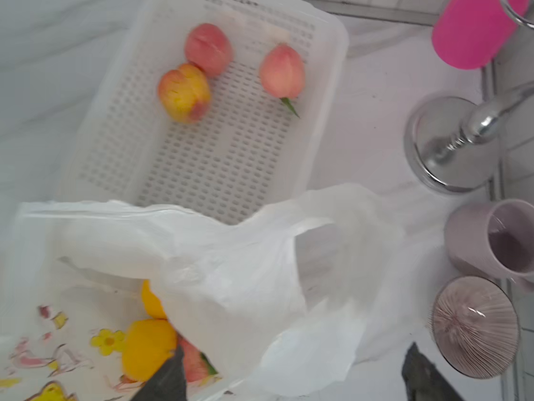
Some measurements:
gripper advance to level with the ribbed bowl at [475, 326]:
24.4 centimetres.
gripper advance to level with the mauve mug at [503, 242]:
30.1 centimetres.
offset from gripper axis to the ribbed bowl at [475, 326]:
24.0 centimetres to the right and 25.1 centimetres down.
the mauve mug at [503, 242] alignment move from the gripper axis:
28.4 centimetres to the right and 16.5 centimetres down.
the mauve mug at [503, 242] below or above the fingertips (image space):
Above.
